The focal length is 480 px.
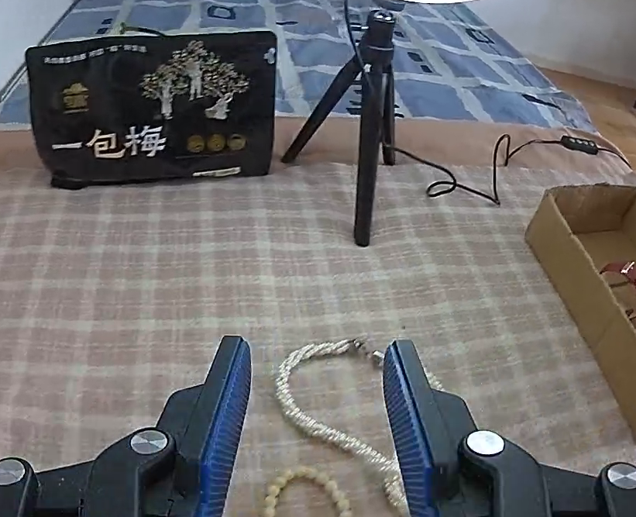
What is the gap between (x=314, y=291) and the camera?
388 millimetres

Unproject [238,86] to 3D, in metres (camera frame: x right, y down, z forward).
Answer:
(-0.072, -0.157, 0.413)

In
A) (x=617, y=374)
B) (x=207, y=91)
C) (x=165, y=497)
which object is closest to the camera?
(x=165, y=497)

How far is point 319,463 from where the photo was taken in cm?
28.9

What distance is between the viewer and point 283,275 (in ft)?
1.296

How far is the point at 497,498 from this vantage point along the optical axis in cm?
6.5

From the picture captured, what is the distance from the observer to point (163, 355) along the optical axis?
326 mm

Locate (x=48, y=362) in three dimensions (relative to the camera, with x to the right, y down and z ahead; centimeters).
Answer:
(-19.4, 7.8, 30.1)

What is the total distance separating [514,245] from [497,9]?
1515 millimetres

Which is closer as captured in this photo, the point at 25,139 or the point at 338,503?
the point at 338,503

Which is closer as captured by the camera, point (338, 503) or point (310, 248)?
point (338, 503)

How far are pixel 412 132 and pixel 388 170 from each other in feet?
0.312

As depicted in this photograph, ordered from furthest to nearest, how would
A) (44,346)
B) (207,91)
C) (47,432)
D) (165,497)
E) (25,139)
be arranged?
(25,139) → (207,91) → (44,346) → (47,432) → (165,497)

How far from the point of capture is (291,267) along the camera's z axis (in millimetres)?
402

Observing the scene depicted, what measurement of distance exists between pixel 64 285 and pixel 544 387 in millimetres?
395

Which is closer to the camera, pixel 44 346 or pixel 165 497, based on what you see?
pixel 165 497

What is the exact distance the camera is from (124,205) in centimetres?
42.3

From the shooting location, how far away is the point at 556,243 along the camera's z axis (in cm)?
41.2

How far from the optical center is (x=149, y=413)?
0.964 ft

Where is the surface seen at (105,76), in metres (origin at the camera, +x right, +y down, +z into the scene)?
(-0.190, -0.160, 0.374)

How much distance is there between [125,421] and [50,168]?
26.8 centimetres

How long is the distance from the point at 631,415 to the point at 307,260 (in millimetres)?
311

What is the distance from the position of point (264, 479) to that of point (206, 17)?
0.821 metres
